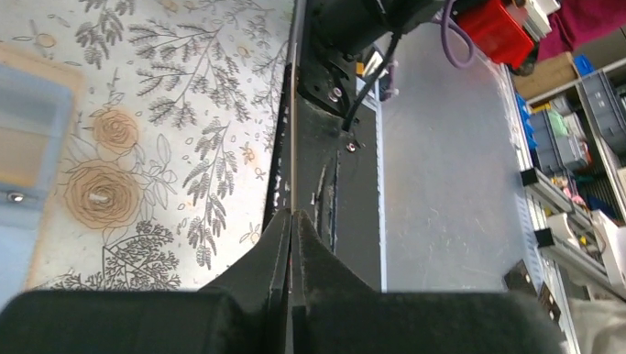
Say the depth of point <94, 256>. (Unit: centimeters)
20 centimeters
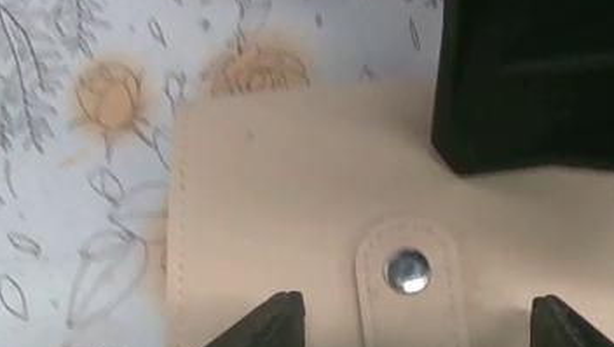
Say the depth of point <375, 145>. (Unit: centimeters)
18 centimeters
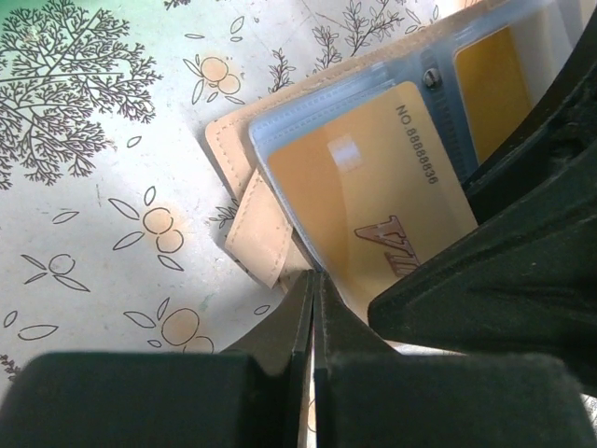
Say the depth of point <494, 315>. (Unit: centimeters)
10 centimeters
